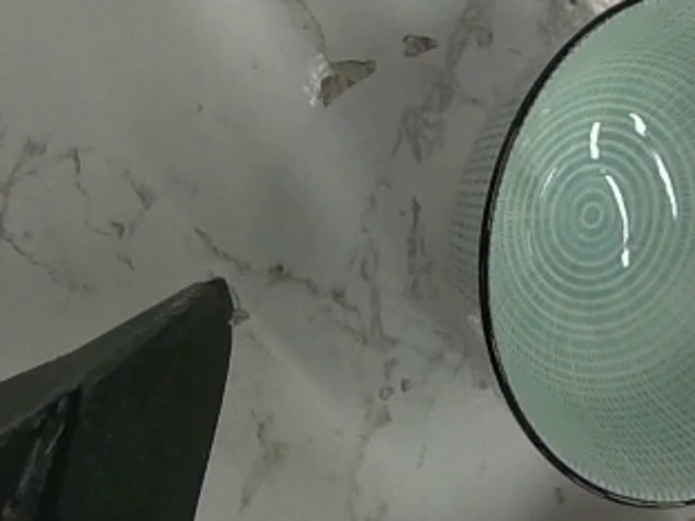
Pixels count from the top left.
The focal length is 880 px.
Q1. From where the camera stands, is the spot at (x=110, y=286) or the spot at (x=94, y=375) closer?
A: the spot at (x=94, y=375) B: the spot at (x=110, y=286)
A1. A: the spot at (x=94, y=375)

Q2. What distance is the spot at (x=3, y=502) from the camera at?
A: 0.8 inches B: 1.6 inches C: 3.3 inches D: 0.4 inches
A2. C: 3.3 inches

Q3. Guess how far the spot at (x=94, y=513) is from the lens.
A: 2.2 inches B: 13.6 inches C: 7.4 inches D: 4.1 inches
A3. D: 4.1 inches

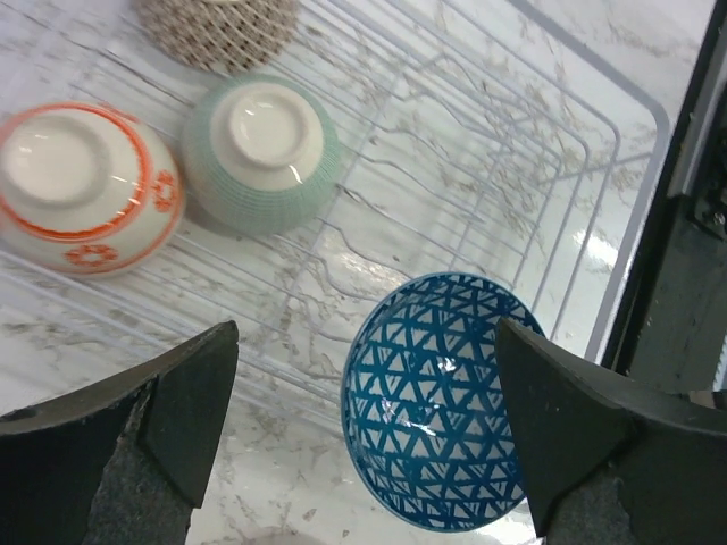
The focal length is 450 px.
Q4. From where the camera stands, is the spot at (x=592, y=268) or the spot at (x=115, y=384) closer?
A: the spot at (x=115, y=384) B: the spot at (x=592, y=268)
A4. A: the spot at (x=115, y=384)

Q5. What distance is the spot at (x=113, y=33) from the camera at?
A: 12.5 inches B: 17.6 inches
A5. A: 12.5 inches

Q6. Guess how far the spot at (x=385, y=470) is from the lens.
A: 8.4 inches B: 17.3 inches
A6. A: 8.4 inches

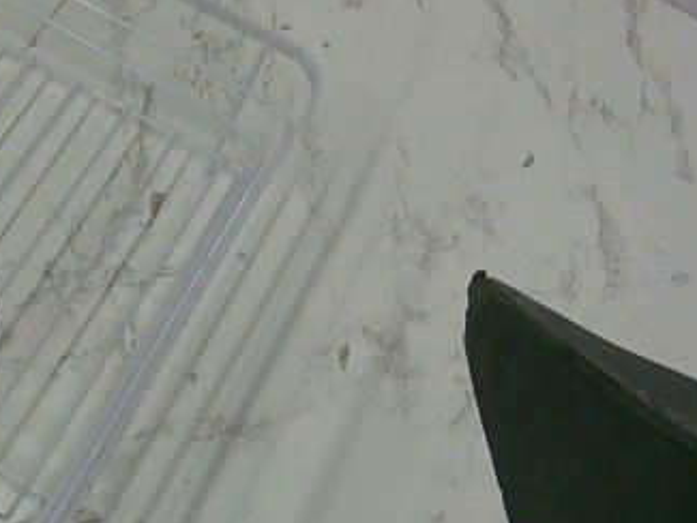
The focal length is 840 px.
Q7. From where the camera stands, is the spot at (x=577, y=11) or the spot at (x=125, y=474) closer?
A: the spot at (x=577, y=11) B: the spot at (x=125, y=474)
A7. B: the spot at (x=125, y=474)

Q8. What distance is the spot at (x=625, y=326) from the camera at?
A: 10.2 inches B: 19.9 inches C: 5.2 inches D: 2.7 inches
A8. B: 19.9 inches

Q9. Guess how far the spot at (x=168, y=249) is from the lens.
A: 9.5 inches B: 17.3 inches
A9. B: 17.3 inches

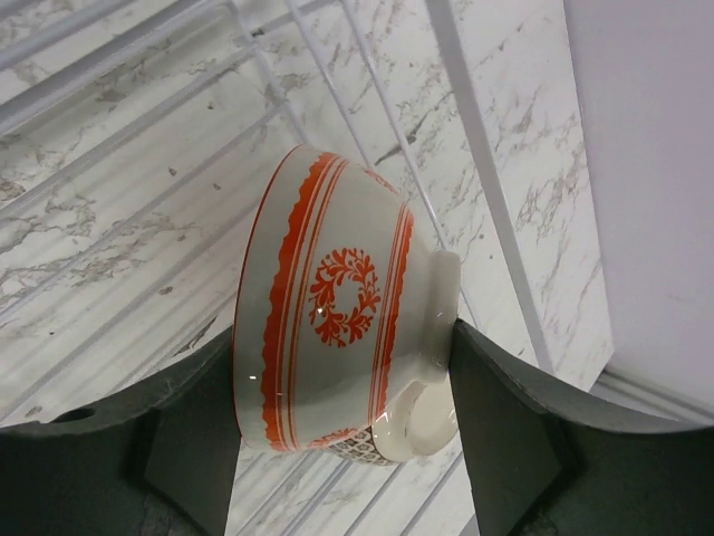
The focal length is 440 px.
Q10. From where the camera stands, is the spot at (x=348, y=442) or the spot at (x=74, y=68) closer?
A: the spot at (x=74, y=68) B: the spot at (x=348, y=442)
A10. A: the spot at (x=74, y=68)

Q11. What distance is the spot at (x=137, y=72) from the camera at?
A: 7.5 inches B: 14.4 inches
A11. A: 7.5 inches

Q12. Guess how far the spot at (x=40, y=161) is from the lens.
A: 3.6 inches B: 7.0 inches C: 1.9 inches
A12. B: 7.0 inches

